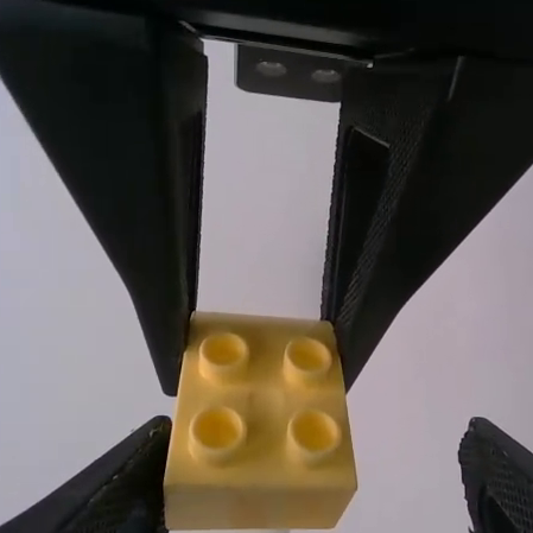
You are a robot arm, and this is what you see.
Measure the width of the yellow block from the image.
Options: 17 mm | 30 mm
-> 30 mm
